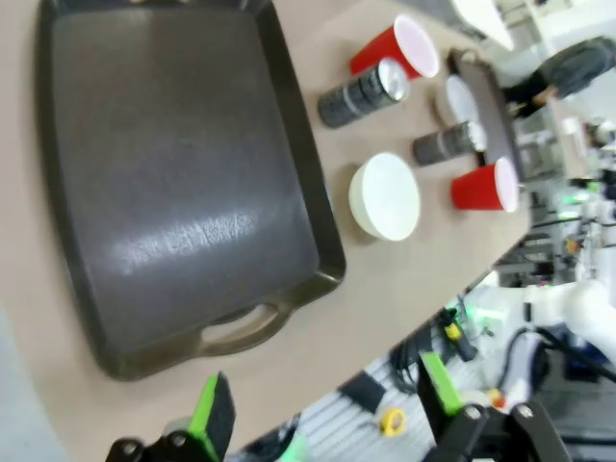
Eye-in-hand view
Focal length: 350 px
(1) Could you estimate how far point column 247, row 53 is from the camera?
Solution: 381 mm.
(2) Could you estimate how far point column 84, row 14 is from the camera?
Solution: 263 mm.
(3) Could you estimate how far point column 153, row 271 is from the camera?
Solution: 308 mm.
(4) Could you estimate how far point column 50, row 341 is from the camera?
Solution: 241 mm.
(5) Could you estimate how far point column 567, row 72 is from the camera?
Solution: 1400 mm.
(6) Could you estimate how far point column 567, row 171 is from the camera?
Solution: 1650 mm.
